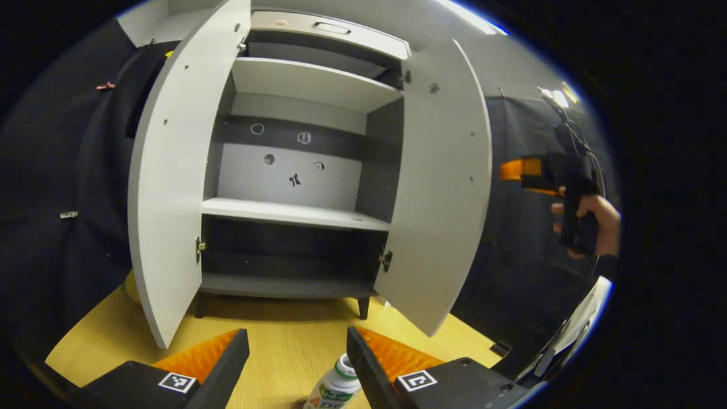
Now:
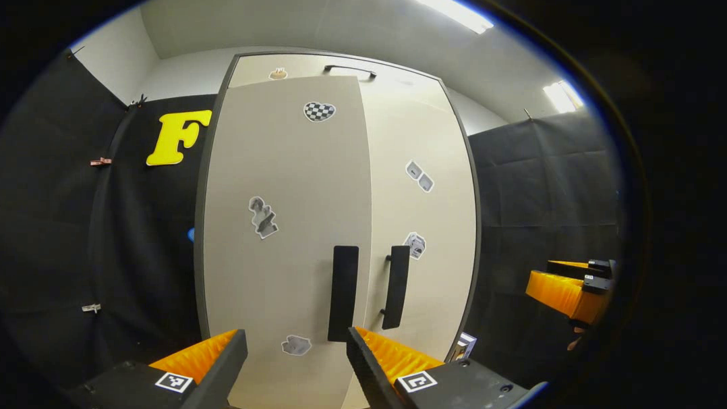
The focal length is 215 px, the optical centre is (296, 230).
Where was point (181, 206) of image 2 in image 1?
hidden
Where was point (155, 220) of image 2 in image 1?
hidden
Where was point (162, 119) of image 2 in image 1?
[167, 54]
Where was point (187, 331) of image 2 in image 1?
hidden
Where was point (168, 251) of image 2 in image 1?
hidden
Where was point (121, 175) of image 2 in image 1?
[119, 98]
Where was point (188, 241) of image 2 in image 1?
hidden
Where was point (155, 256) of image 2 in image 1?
hidden
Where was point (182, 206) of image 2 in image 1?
hidden
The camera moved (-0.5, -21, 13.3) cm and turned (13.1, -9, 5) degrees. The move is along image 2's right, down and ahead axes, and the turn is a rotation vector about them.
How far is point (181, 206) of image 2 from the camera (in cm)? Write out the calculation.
Match in image 1: hidden, so can't triangulate
Depth by eye ≈ 78.1 cm
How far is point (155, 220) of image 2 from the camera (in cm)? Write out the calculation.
Match in image 1: hidden, so can't triangulate
Depth by eye ≈ 75.0 cm
